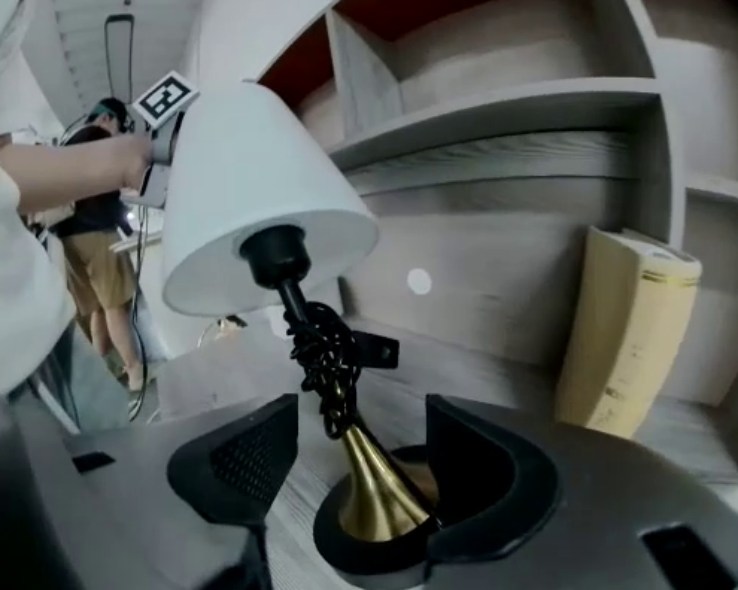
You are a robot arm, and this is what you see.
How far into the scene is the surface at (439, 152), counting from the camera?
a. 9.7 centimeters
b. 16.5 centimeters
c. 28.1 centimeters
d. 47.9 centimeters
c
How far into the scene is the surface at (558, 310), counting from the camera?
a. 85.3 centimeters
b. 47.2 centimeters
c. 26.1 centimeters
c
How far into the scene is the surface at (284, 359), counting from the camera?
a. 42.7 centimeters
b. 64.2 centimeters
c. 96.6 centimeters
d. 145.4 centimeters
a
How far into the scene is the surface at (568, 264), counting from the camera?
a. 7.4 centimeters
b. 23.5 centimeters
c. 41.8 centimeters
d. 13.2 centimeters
b
